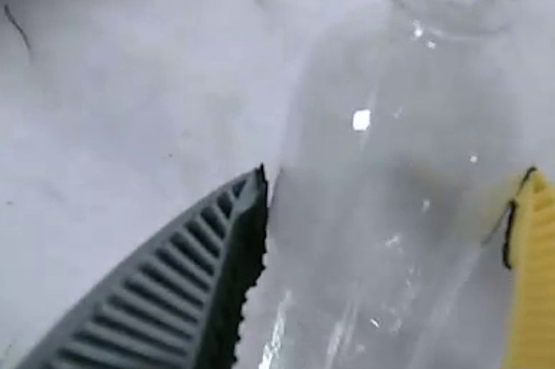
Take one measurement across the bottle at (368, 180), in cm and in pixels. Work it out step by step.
Physical span ≈ 4.7 cm
Endpoints: (282, 160), (483, 207)
Span in the image = √((483 - 282)² + (207 - 160)²) = 206 px
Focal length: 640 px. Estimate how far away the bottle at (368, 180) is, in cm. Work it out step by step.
Depth = focal length × physical span / span in the image = 640 × 4.7 / 206 = 14.6 cm
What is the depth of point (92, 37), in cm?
16.3
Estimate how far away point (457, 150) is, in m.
0.14
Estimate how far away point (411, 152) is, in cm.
14.0
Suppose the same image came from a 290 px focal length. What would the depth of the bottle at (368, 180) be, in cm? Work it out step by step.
Depth = focal length × physical span / span in the image = 290 × 4.7 / 206 = 6.6 cm
